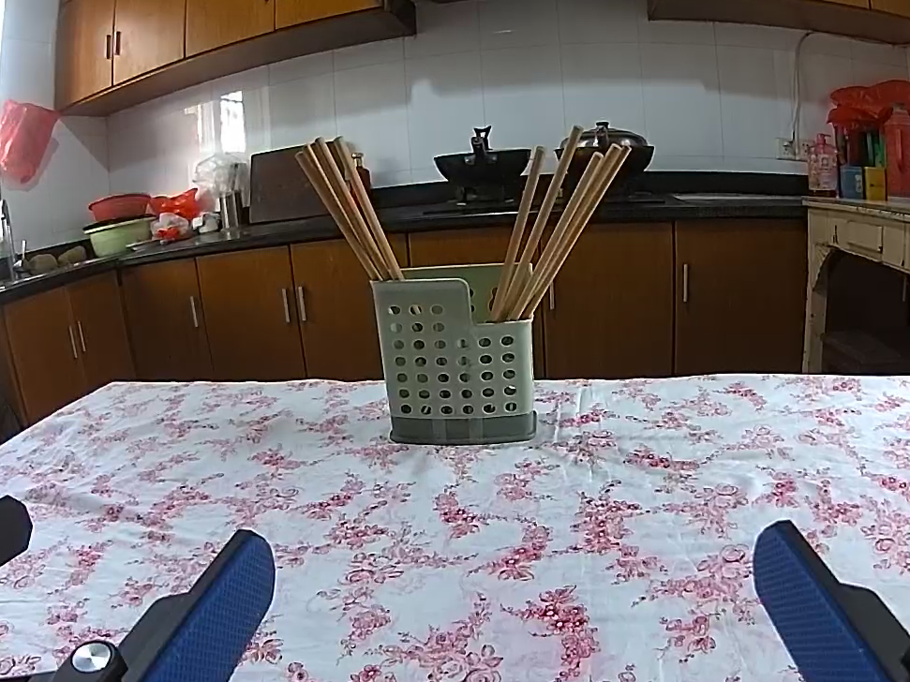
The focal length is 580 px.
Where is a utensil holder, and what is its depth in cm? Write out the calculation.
Pixel: (456, 371)
Edges: (382, 360), (532, 351)
Apparent span = sqrt((532 - 382)^2 + (360 - 351)^2) = 150 px
Actual span ≈ 12.5 cm
Depth = focal length * actual span / apparent span = 580 * 12.5 / 150 = 48.3 cm
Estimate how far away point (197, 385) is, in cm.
66.4
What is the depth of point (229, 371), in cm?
179.2
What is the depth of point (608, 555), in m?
0.326
